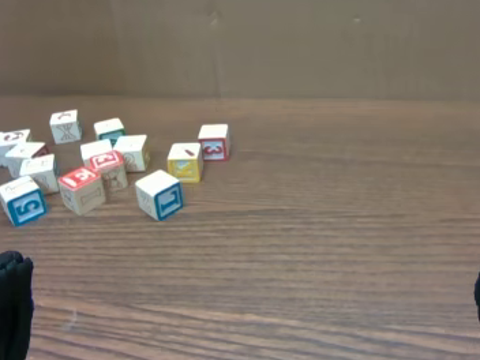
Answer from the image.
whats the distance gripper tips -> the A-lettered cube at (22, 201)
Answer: 38.2 centimeters.
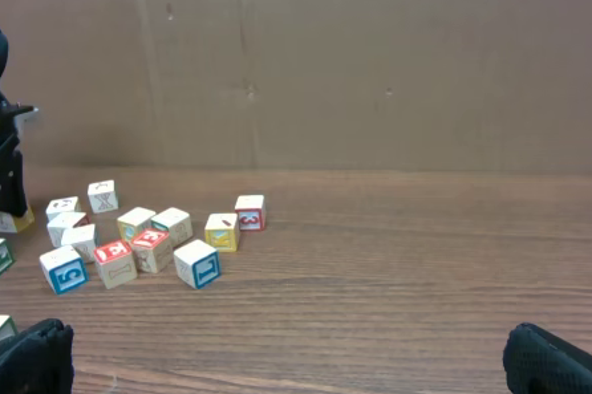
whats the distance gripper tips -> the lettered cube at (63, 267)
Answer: 38.1 centimeters.
